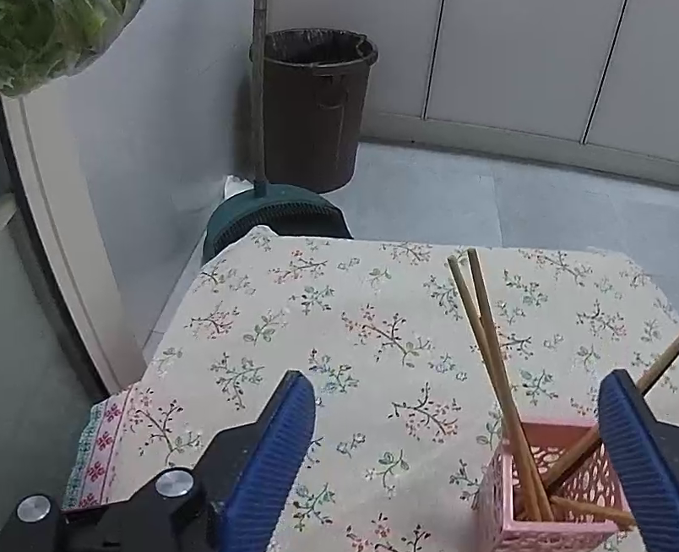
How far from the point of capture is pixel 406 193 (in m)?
1.13

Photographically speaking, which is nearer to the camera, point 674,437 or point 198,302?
point 674,437

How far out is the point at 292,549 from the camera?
1.076ft

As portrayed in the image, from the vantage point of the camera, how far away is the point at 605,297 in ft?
1.64

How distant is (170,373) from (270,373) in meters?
0.09

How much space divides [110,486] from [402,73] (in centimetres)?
105.8

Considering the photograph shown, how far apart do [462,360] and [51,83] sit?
401mm

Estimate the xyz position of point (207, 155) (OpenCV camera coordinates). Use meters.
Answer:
(-0.260, -0.224, 0.960)

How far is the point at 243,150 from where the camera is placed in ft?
3.82

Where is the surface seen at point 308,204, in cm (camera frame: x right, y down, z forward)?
(-5.6, -12.5, 92.2)

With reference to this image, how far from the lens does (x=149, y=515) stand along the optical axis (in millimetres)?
76

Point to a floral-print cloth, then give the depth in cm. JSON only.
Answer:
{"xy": [326, 341], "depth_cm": 46.4}

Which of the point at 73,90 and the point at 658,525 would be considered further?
the point at 73,90

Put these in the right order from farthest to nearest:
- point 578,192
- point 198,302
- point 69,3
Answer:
point 578,192
point 198,302
point 69,3

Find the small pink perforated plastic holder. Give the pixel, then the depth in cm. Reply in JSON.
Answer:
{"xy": [550, 493], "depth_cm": 30.2}

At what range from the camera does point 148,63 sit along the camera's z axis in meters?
0.66

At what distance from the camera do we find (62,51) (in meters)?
0.17

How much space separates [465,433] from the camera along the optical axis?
1.281 feet

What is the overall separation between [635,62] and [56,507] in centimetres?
129.0
